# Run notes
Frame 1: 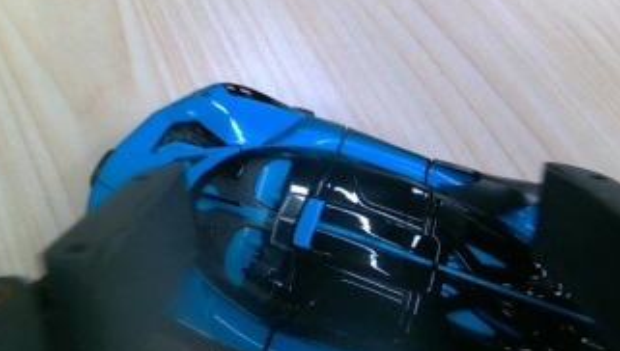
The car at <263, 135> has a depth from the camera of 114 mm.
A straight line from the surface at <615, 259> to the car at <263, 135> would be 81 mm long.
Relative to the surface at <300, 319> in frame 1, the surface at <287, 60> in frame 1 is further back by 57 mm.
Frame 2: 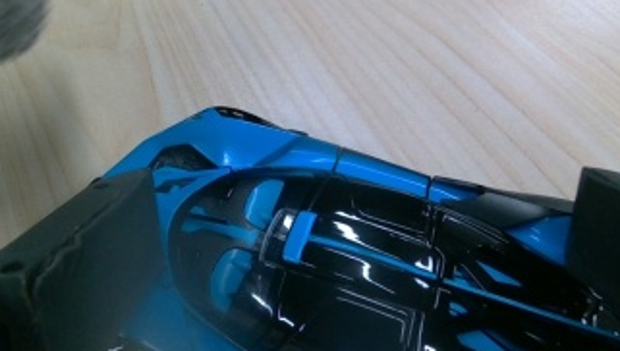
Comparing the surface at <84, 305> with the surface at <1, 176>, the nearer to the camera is the surface at <84, 305>.
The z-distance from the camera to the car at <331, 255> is 79 mm.
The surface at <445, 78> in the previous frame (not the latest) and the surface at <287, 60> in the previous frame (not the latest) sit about 58 mm from each other.
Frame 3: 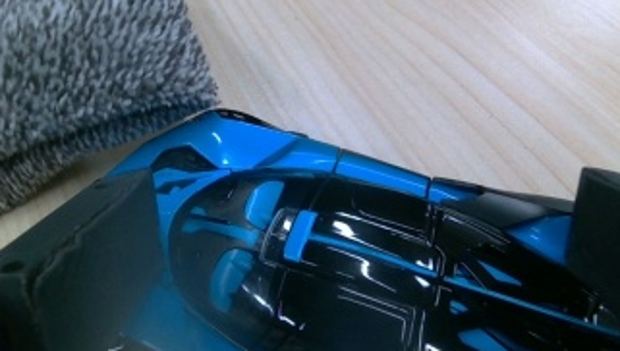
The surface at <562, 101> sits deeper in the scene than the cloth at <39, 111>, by 39 mm.
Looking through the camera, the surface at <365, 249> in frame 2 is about 80 mm away.
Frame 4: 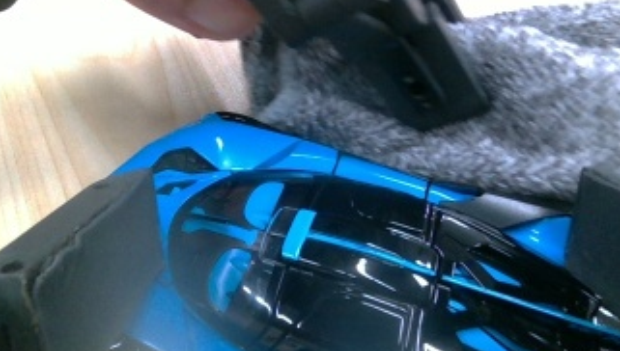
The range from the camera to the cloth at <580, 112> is 103 mm.
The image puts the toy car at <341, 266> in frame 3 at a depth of 91 mm.
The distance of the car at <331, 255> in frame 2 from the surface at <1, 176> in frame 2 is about 119 mm.
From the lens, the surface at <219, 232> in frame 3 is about 94 mm away.
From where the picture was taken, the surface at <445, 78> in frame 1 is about 149 mm away.
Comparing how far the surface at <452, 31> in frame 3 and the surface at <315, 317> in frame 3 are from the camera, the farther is the surface at <452, 31> in frame 3.
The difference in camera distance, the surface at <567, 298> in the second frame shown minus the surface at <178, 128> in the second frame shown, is -21 mm.
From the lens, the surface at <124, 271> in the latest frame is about 73 mm away.
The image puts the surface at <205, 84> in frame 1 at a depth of 147 mm.
